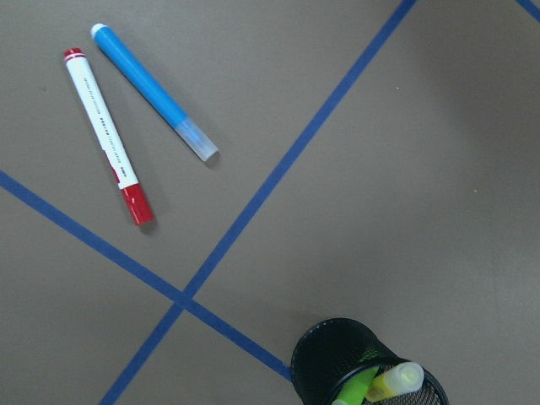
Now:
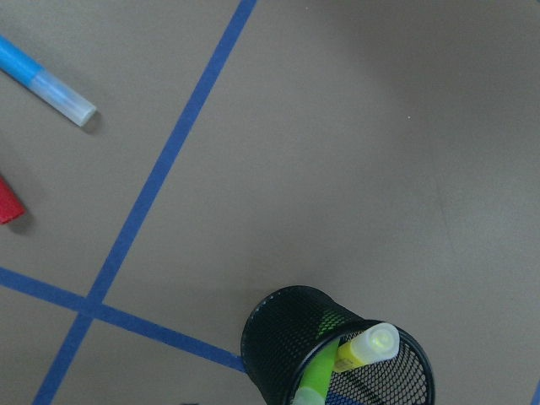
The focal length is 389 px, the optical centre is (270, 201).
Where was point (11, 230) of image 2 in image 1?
[140, 231]
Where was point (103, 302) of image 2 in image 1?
[193, 298]
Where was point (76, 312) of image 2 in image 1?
[172, 301]
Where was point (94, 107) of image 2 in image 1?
[216, 148]
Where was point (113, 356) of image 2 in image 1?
[192, 342]
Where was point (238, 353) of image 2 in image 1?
[288, 364]
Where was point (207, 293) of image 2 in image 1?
[273, 309]
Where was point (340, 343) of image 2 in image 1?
[376, 375]
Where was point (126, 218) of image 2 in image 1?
[223, 236]
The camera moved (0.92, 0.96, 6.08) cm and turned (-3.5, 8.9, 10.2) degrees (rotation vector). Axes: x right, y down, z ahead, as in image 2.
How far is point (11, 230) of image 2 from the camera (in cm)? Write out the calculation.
Match in image 1: (140, 231)
Lens distortion: small
Corrected for the turn = (140, 231) rotated by (3.5, -8.9, -10.2) degrees = (76, 238)
Shift in x = 76 - 11 = 65 px
Pixels from centre = 76 - 270 = -194 px
Depth = (focal length · move right - pixels from centre · move ahead) / shift = (389 · 0.92 - (-194) · 6.08) / 65 = (357.88 - (-1179.52)) / 65 = 1537.4 / 65 = 23.7 cm
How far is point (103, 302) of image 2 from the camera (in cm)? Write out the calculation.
Match in image 1: (193, 298)
Lens distortion: small
Corrected for the turn = (193, 298) rotated by (3.5, -8.9, -10.2) degrees = (147, 294)
Shift in x = 147 - 103 = 44 px
Pixels from centre = 147 - 270 = -123 px
Depth = (focal length · move right - pixels from centre · move ahead) / shift = (389 · 0.92 - (-123) · 6.08) / 44 = (357.88 - (-747.84)) / 44 = 1105.72 / 44 = 25.1 cm
